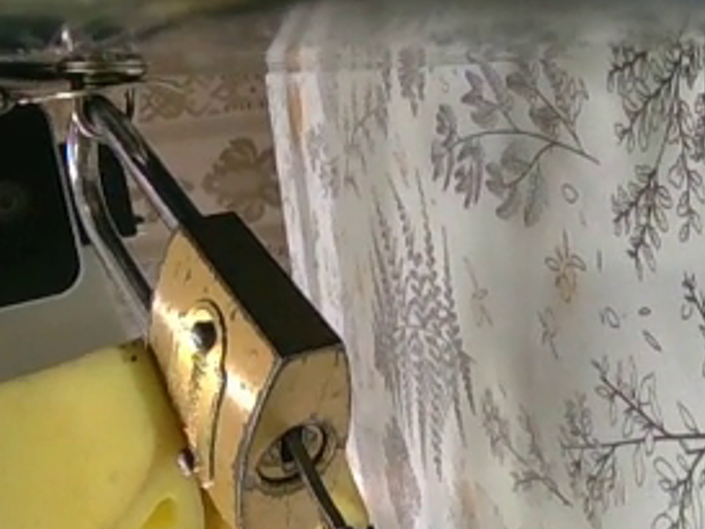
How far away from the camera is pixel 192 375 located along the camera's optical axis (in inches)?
4.45

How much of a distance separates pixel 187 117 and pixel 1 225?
0.620 metres

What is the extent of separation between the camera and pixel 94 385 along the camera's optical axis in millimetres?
122

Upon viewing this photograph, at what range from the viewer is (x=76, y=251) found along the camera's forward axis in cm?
20.6

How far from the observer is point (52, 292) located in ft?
0.667

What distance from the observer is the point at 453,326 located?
27.2 centimetres

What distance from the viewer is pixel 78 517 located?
0.120 meters

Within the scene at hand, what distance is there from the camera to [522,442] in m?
0.223

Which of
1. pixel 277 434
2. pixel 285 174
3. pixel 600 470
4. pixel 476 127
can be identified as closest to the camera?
pixel 277 434

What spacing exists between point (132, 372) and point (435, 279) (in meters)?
0.171

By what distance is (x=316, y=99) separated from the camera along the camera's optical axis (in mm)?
474

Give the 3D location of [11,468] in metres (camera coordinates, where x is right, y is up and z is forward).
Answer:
(-0.042, -0.025, 0.125)

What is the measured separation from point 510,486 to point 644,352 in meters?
0.096

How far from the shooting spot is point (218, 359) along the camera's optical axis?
10.7 centimetres

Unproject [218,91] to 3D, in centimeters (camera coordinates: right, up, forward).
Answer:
(-10.7, 13.8, 80.8)

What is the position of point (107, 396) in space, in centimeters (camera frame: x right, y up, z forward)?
(-2.9, -1.6, 12.1)

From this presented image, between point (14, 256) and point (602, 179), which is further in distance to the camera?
point (14, 256)

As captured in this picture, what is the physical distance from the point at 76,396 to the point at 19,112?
9.6cm

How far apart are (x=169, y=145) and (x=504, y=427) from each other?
0.612m

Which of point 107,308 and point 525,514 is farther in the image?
point 525,514

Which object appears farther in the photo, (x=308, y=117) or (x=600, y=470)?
(x=308, y=117)

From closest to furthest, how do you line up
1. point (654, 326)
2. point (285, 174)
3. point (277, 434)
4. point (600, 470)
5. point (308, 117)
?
point (277, 434), point (654, 326), point (600, 470), point (308, 117), point (285, 174)
